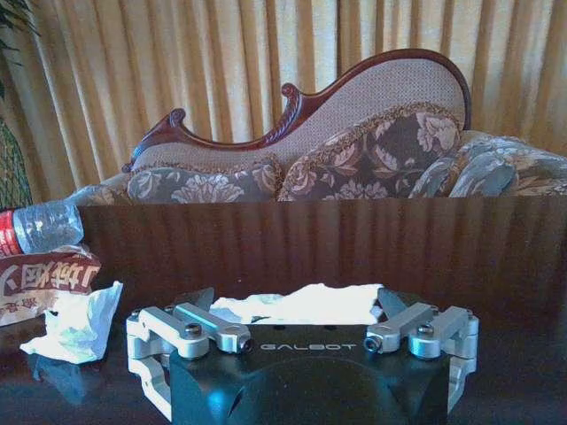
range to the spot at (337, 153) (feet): 4.6
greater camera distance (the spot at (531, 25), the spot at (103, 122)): spot at (103, 122)
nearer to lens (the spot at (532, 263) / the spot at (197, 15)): spot at (532, 263)
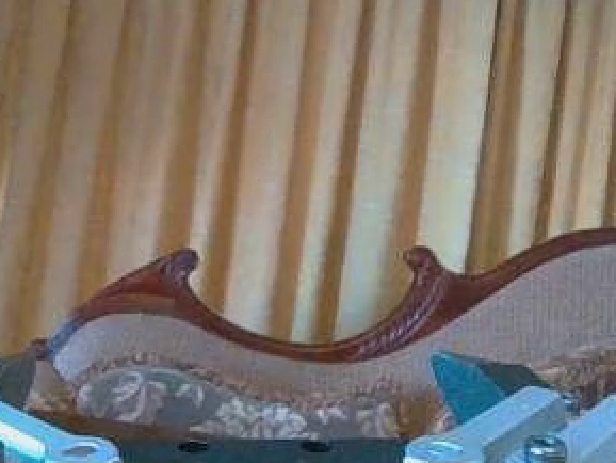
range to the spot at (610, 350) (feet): 6.1
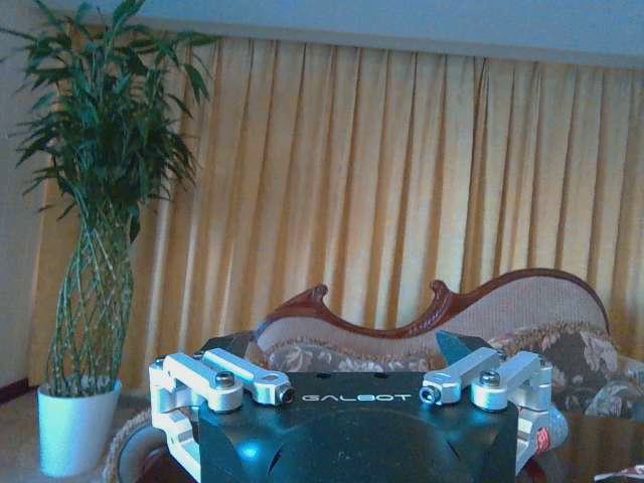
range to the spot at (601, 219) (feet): 7.9
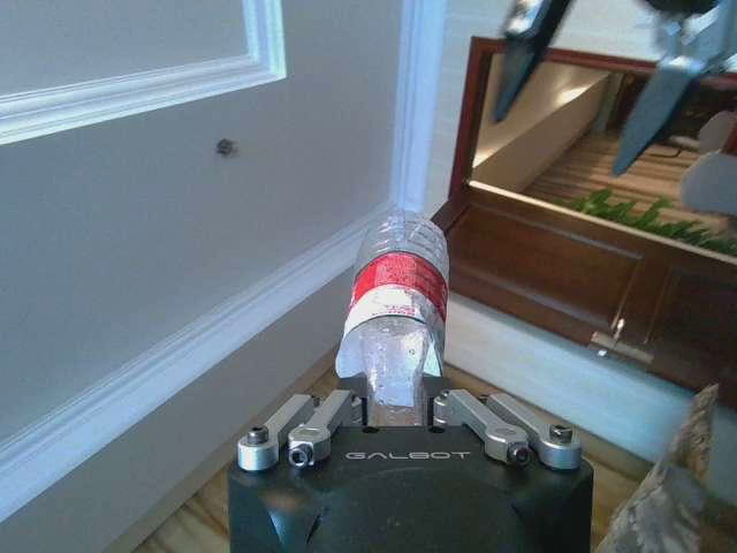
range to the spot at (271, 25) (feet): 5.2
